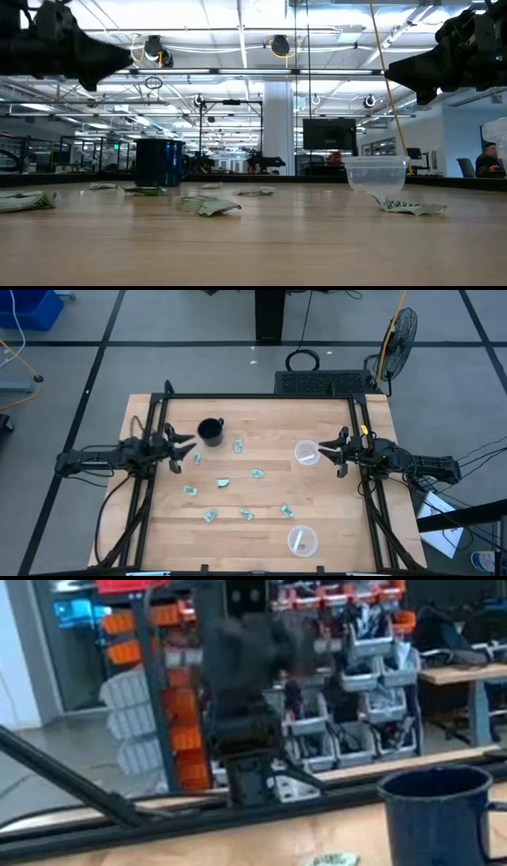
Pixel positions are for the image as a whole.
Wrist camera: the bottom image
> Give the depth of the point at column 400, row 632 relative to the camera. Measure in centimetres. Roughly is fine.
219 cm
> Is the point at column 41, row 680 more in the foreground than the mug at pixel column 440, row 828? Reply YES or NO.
NO
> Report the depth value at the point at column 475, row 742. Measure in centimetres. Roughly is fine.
262 cm
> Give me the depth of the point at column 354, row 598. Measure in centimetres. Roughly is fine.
218 cm
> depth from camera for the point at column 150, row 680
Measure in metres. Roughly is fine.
2.57 m
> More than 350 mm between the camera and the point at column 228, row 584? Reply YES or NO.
YES
